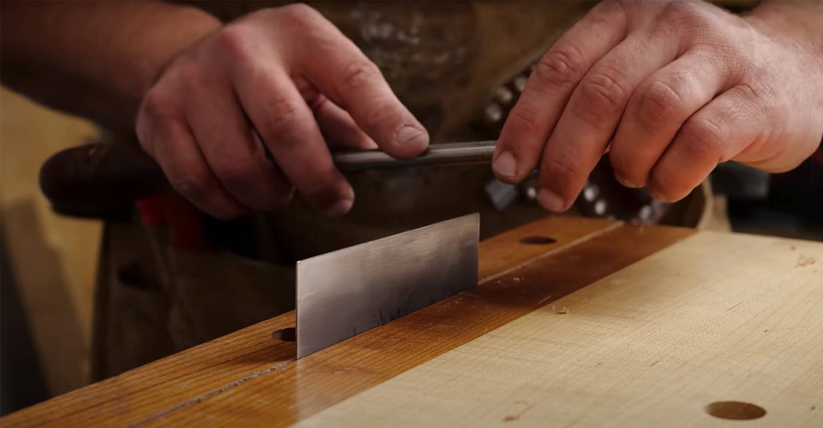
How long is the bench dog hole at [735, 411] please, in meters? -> 0.021 meters, roughly.
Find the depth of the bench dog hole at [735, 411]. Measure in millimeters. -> Its depth is about 400 millimeters.
